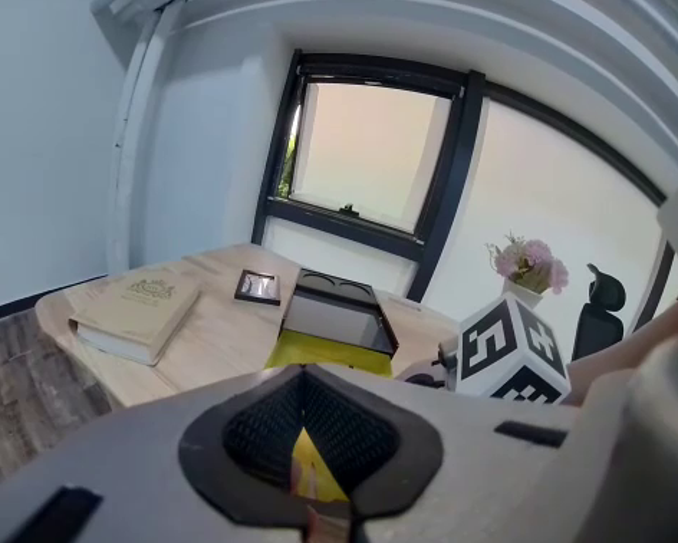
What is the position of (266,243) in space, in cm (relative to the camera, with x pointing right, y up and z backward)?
(-43.1, 16.8, -124.1)

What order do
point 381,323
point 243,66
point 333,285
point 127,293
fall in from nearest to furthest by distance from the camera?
point 127,293, point 381,323, point 333,285, point 243,66

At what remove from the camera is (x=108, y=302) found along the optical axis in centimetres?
23.5

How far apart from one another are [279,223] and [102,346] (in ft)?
3.505

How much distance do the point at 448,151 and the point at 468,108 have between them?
228 mm

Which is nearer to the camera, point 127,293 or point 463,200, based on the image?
point 127,293

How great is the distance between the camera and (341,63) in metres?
0.856

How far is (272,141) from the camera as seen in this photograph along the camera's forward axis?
1006 millimetres

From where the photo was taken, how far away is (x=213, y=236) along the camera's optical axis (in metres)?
0.955

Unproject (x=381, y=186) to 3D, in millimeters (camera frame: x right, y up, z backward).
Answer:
(240, 462, -1145)

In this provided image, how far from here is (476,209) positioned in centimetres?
99.1

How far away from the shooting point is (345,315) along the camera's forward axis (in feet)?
1.453

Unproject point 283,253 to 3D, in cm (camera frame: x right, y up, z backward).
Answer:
(-32.0, 10.4, -123.1)

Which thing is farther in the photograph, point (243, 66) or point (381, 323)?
point (243, 66)

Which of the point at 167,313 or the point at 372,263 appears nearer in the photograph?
the point at 167,313

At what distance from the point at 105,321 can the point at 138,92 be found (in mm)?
1303

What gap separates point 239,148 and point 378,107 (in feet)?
2.536

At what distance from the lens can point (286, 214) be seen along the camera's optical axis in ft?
3.693

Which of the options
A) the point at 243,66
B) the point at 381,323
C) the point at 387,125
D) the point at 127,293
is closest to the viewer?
the point at 127,293

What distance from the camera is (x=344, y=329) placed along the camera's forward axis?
39.3cm

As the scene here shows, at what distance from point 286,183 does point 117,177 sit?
3.335 feet

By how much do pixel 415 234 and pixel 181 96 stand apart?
1526mm

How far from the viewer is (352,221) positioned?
108.4cm
